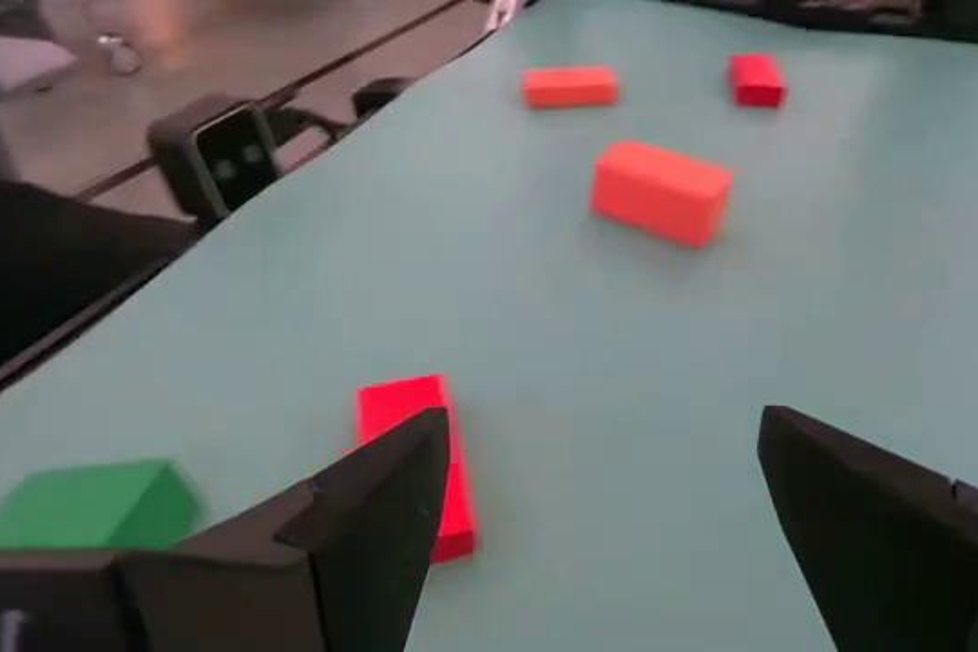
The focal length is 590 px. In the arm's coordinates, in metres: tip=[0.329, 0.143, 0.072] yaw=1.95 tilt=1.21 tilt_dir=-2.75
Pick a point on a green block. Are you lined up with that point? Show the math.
Green block: at (107, 506)
Spot straight below the gripper: (592, 600)
Gap right in the image ≈ -0.131 m
Gap up in the image ≈ 0.017 m
Image right, in the arm's axes = (cos(yaw), sin(yaw)) = (cos(1.95), sin(1.95)) = (-0.370, 0.929)
Image up, in the arm's axes = (-sin(yaw), cos(yaw)) = (-0.929, -0.370)
Move = gap right · image right + gap up · image up = -0.131 · (-0.370, 0.929) + 0.017 · (-0.929, -0.370) = (0.033, -0.128) m
Target = tip + move = (0.329, 0.143) + (0.033, -0.128) = (0.362, 0.015) m
Length of the move = √(0.033² + (-0.128)²) = 0.132 m
Lined up (within 0.02 m)? 0.132 ≥ 0.02, so no
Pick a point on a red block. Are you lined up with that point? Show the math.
Red block: at (660, 189)
Spot straight below the gripper: (592, 600)
Gap right in the image ≈ 0.038 m
Gap up in the image ≈ 0.172 m
Image right, in the arm's axes = (cos(yaw), sin(yaw)) = (cos(1.95), sin(1.95)) = (-0.370, 0.929)
Image up, in the arm's axes = (-sin(yaw), cos(yaw)) = (-0.929, -0.370)
Move = gap right · image right + gap up · image up = 0.038 · (-0.370, 0.929) + 0.172 · (-0.929, -0.370) = (-0.174, -0.028) m
Target = tip + move = (0.329, 0.143) + (-0.174, -0.028) = (0.155, 0.115) m
Length of the move = √((-0.174)² + (-0.028)²) = 0.176 m
Lined up (within 0.02 m)? 0.176 ≥ 0.02, so no
